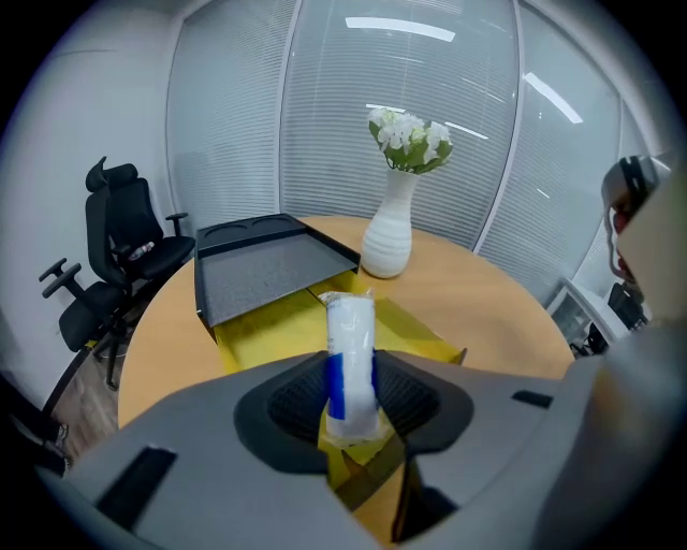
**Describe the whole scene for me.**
A gripper is holding a white and blue plastic-wrapped item over a round wooden table. On the table are a dark tray, a yellow box-like item and a white vase of white flowers. Black office chairs stand to the left, and glass panels with blinds are behind.

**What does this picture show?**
A fisheye view of a gripper holding a small wrapped item above a round table with a tray and a vase of flowers.

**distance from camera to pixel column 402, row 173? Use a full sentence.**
The distance between the lens and pixel column 402, row 173 is 22.8 cm.

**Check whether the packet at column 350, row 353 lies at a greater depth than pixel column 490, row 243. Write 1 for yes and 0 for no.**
0

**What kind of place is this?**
It looks like an office or meeting room.

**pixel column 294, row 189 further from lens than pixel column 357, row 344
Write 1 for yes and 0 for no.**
1

